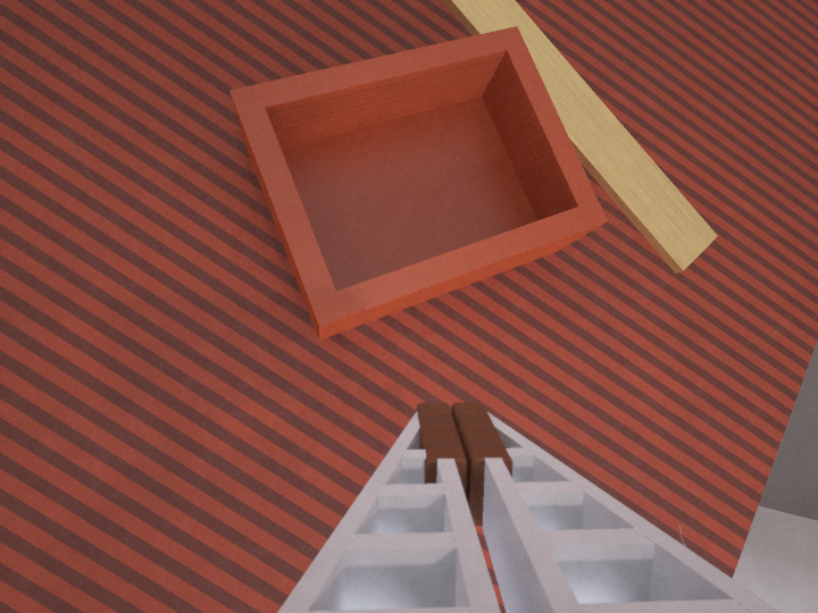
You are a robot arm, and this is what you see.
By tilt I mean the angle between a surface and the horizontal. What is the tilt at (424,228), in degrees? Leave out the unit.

0

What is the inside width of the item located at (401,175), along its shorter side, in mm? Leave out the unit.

67

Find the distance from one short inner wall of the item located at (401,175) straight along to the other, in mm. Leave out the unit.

95

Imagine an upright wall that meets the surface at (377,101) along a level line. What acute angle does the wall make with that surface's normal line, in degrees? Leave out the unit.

90

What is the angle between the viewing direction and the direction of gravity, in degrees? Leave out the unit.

15

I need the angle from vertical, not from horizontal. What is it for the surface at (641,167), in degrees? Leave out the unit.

90

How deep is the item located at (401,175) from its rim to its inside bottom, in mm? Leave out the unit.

29

